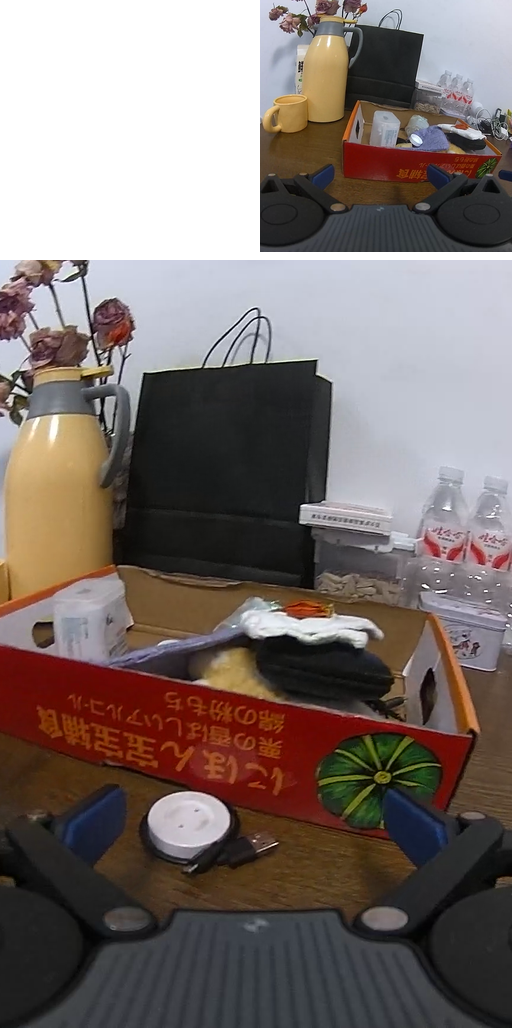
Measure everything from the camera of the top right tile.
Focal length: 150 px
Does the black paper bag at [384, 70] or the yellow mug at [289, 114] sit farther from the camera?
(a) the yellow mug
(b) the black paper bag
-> (b) the black paper bag
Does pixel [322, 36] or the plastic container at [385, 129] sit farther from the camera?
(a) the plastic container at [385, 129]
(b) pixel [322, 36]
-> (b) pixel [322, 36]
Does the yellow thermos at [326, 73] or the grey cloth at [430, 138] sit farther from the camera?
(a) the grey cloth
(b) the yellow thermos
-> (b) the yellow thermos
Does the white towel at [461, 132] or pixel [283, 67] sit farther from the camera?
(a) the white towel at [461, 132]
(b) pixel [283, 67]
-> (b) pixel [283, 67]
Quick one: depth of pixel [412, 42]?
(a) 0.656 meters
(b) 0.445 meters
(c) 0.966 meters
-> (b) 0.445 meters
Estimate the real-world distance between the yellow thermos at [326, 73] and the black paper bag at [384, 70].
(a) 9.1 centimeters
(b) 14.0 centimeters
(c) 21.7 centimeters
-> (c) 21.7 centimeters
